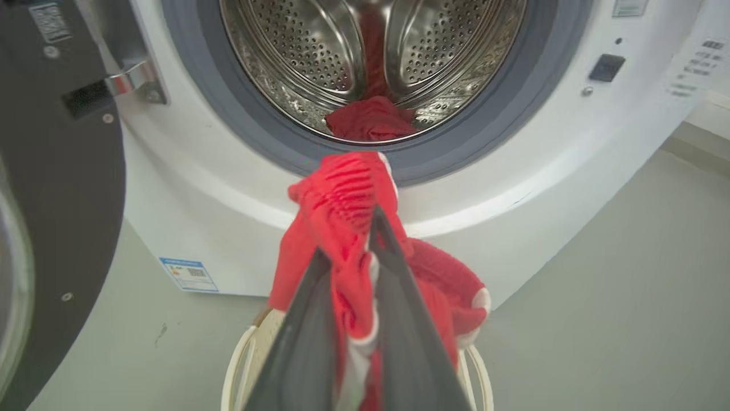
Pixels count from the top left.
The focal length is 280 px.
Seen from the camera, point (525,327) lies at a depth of 55.9 cm.
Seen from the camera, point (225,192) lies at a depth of 34.2 cm.
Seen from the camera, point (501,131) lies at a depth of 28.3 cm.
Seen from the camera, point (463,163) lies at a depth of 31.1 cm.
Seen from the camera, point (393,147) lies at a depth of 37.6 cm.
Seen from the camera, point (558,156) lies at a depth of 29.8 cm.
